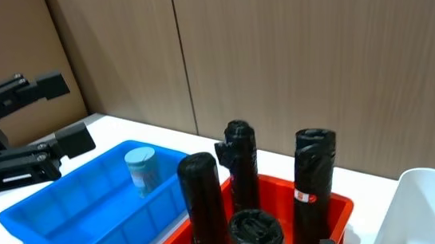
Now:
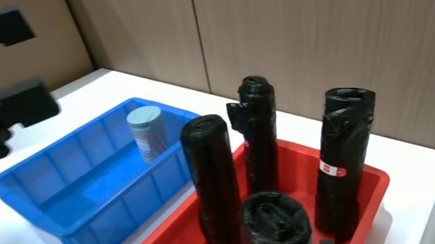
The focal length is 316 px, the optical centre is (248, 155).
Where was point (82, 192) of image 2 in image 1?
[82, 224]
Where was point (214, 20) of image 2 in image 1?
[202, 72]
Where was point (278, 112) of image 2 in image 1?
[258, 150]
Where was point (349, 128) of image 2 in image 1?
[315, 161]
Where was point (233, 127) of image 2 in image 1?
[220, 163]
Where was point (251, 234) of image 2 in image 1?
[237, 240]
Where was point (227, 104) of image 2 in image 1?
[215, 144]
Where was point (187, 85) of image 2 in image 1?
[176, 128]
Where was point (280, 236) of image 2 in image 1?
[260, 241]
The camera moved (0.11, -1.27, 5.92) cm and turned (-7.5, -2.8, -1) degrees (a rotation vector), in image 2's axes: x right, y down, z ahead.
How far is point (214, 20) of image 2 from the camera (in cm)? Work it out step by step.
Match in image 1: (202, 72)
Lens distortion: small
Corrected for the turn = (202, 72) rotated by (7.5, 2.8, 1) degrees = (218, 26)
Disparity in y = 26 − 20 = 6 px, too small to triangulate
Depth by eye ≈ 55.4 cm
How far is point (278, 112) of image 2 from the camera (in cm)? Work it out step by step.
Match in image 1: (258, 150)
Lens distortion: small
Corrected for the turn = (258, 150) rotated by (7.5, 2.8, 1) degrees = (274, 109)
Disparity in x = 274 − 278 = -4 px, too small to triangulate
Depth by eye ≈ 59.3 cm
